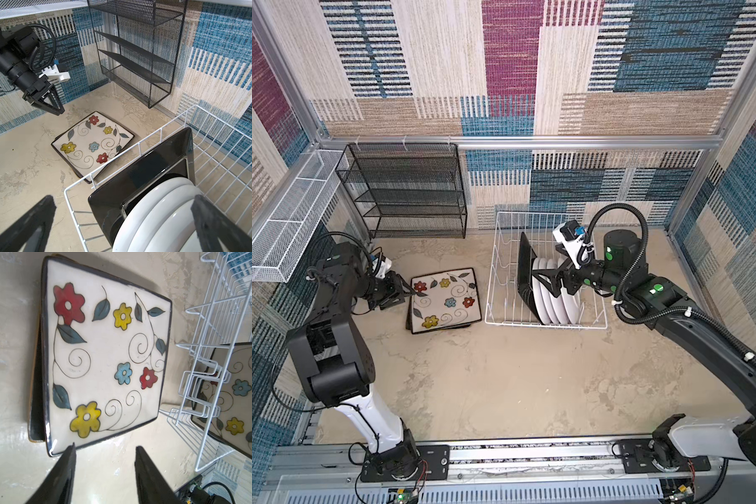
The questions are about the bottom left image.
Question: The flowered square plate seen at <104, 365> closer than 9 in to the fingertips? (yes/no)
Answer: yes

